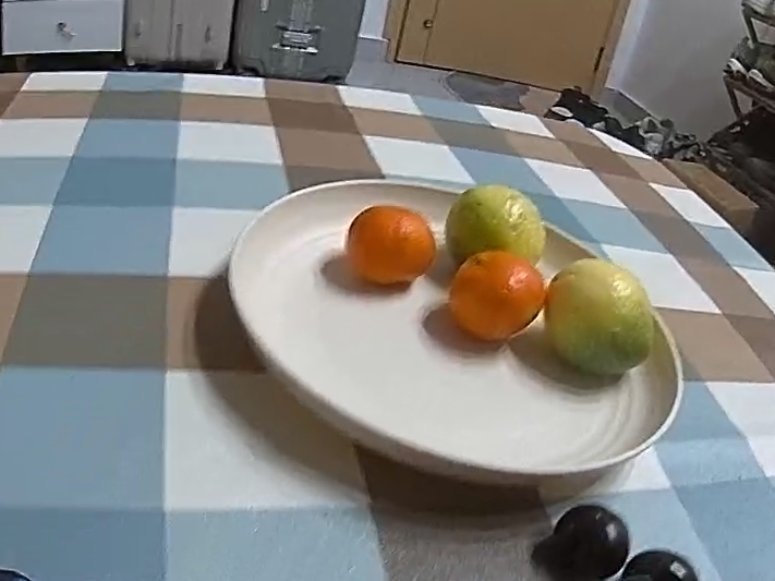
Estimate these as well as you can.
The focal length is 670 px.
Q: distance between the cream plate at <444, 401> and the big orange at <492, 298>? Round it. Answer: Around 6 cm, point to point.
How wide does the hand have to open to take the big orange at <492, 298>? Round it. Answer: Somewhere near 4 cm.
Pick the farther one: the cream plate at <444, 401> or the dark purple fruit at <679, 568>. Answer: The cream plate is further away.
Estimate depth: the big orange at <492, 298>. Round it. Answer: It's roughly 30 cm from the lens.
